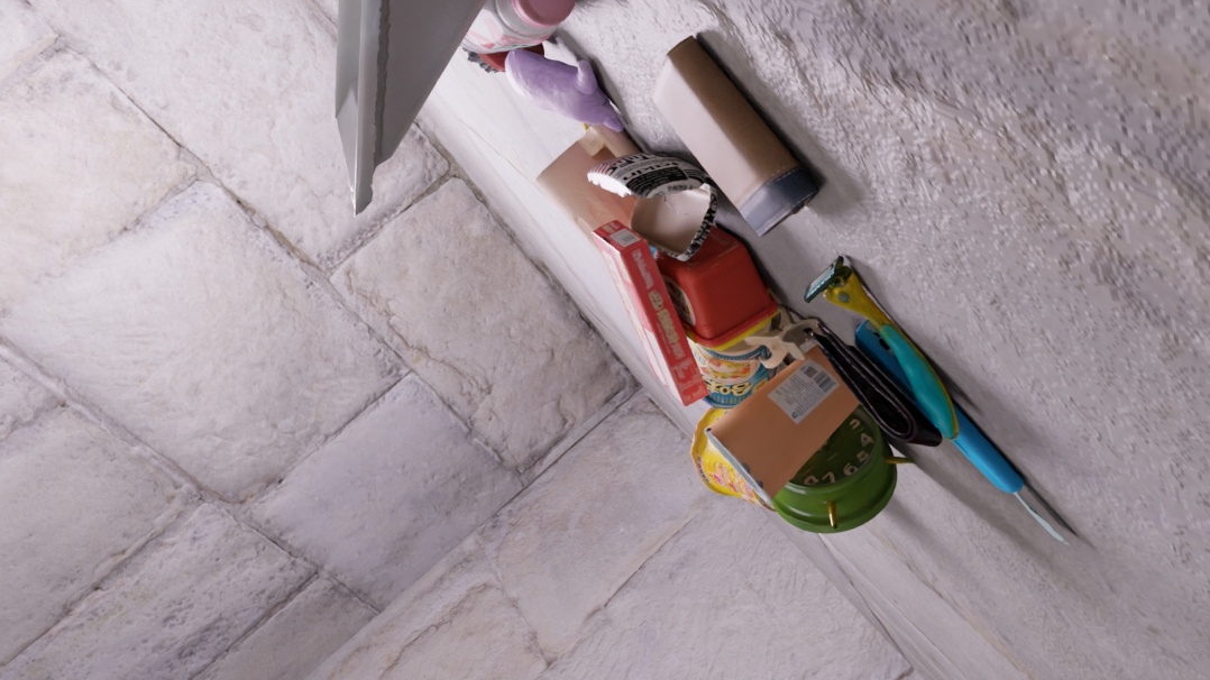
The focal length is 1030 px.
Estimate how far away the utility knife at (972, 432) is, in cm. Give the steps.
Opposite edges: (856, 327), (1066, 541)
True size parallel to the image plane ≈ 19.6 cm
Size in the image = √((1066 − 856)² + (541 − 327)²) = 300 px
Distance from the camera = focal length × true size ÷ size in the image = 1030 × 19.6 ÷ 300 = 67.3 cm
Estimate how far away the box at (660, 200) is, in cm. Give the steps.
Opposite edges: (604, 162), (695, 255)
True size parallel to the image plane ≈ 10.3 cm
Size in the image = √((695 − 604)² + (255 − 162)²) = 130 px
Distance from the camera = focal length × true size ÷ size in the image = 1030 × 10.3 ÷ 130 = 81.6 cm
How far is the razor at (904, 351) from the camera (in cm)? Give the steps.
Opposite edges: (810, 283), (958, 432)
True size parallel to the image plane ≈ 13.1 cm
Size in the image = √((958 − 810)² + (432 − 283)²) = 210 px
Distance from the camera = focal length × true size ÷ size in the image = 1030 × 13.1 ÷ 210 = 64.3 cm
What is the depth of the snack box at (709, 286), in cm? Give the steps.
Opposite edges: (712, 228), (755, 325)
True size parallel to the image plane ≈ 8.9 cm
Size in the image = √((755 − 712)² + (325 − 228)²) = 106 px
Distance from the camera = focal length × true size ÷ size in the image = 1030 × 8.9 ÷ 106 = 86.5 cm
